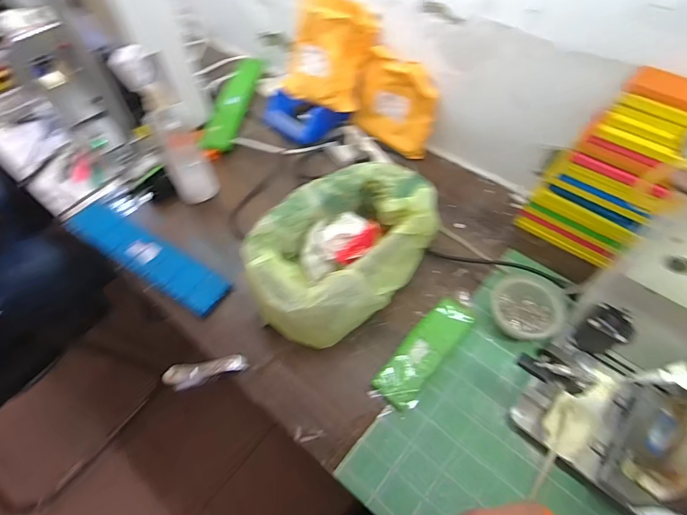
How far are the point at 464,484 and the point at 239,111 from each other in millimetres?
805

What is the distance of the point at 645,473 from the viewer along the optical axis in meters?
0.350

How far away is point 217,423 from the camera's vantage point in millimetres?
1167

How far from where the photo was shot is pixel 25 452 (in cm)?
107.8

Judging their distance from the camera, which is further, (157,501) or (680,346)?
(157,501)

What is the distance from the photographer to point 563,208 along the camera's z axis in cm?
60.3

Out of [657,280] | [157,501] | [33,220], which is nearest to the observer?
[657,280]

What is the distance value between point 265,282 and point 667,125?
20.54 inches

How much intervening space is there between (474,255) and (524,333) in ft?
0.507

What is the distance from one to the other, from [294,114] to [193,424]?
0.918 metres

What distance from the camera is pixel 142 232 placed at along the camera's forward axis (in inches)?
27.05

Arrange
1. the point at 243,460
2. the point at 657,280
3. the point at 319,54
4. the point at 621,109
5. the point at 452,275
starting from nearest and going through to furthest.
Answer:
the point at 657,280 < the point at 621,109 < the point at 452,275 < the point at 319,54 < the point at 243,460

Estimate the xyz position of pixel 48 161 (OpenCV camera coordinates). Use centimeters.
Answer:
(-60.7, -19.8, 80.2)

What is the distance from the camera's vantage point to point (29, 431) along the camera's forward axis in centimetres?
109.6

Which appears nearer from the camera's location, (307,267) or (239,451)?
(307,267)

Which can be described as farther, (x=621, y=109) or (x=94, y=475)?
(x=94, y=475)

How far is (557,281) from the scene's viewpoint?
1.869 feet

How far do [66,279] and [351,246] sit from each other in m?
0.647

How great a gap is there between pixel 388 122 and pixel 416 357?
46.7 cm

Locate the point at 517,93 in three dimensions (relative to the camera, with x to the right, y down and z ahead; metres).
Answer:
(0.283, -0.266, 0.633)

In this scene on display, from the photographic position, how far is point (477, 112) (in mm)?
699

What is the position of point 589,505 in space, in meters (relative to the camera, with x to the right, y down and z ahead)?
(0.286, 0.287, 0.452)

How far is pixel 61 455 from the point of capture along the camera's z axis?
116.3cm
